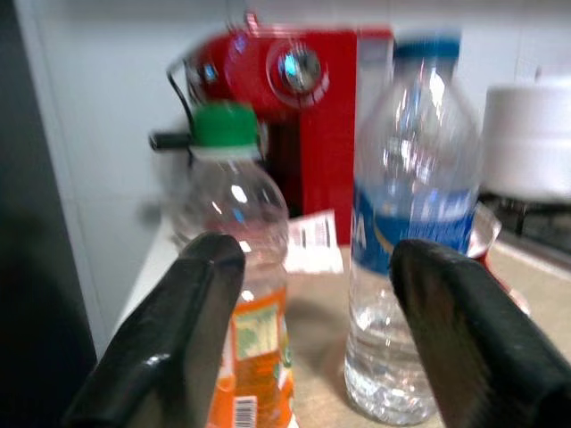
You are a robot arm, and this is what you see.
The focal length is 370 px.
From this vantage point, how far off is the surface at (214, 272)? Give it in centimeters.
Maybe 7.5 cm.
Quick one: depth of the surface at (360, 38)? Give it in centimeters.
About 43.3 cm from the camera.
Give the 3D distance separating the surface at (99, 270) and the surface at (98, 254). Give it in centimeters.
I get 3.2 cm.
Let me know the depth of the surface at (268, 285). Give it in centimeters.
Looks like 18.4 cm.
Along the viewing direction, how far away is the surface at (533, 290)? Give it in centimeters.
About 36.8 cm.
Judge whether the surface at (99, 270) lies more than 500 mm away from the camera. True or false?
True.
